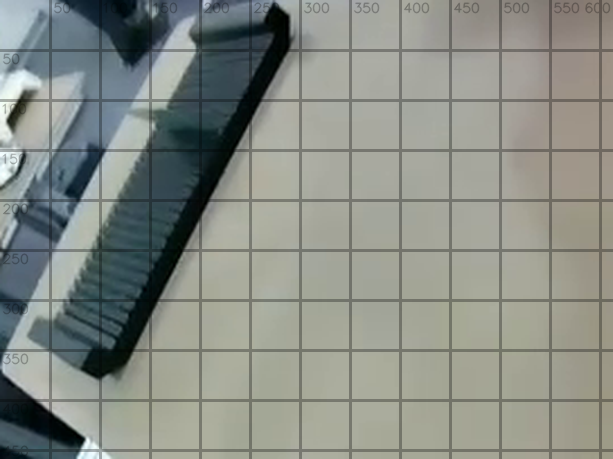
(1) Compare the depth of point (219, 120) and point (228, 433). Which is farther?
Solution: Point (219, 120)
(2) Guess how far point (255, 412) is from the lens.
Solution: Roughly 69.0 cm
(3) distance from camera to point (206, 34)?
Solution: Roughly 104.1 cm
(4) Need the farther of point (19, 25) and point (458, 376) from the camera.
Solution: Point (19, 25)
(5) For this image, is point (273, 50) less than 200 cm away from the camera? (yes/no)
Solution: Yes
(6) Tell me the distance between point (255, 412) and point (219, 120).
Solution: Roughly 38.1 cm
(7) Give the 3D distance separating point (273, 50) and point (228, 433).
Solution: Roughly 46.5 cm
